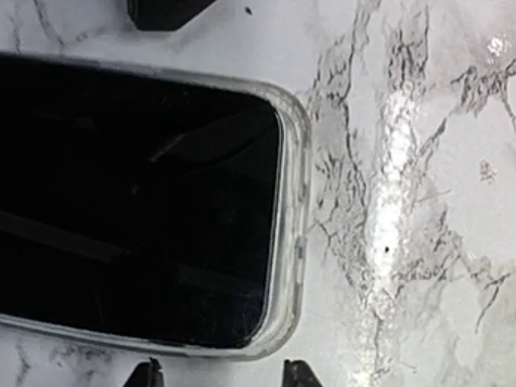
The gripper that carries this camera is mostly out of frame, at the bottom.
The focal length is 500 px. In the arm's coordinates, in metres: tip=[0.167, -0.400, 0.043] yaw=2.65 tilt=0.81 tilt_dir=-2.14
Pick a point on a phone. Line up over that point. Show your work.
Phone: at (28, 188)
Spot straight below the gripper: (213, 367)
Error right in the picture ≈ -0.048 m
Error up in the picture ≈ 0.045 m
Picture right, in the arm's axes = (cos(yaw), sin(yaw)) = (cos(2.65), sin(2.65)) = (-0.882, 0.472)
Picture up, in the arm's axes = (-sin(yaw), cos(yaw)) = (-0.472, -0.882)
Move = error right · picture right + error up · picture up = -0.048 · (-0.882, 0.472) + 0.045 · (-0.472, -0.882) = (0.021, -0.062) m
New position = tip + move = (0.167, -0.400) + (0.021, -0.062) = (0.188, -0.462) m
Length of the move = √(0.021² + (-0.062)²) = 0.065 m
Lined up before the move (within 0.02 m)? 0.065 ≥ 0.02, so no
